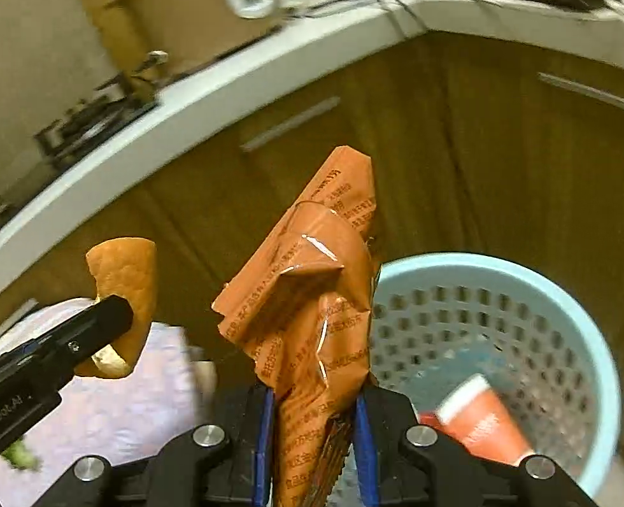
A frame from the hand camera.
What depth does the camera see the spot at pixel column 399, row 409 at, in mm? 87 mm
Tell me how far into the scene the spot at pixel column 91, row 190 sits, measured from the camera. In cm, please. 41.1 cm
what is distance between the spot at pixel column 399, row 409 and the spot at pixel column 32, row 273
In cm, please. 52.3 cm
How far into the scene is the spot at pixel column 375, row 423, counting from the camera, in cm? 8.2 cm
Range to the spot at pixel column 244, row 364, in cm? 67.5 cm
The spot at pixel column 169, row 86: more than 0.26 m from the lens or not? yep
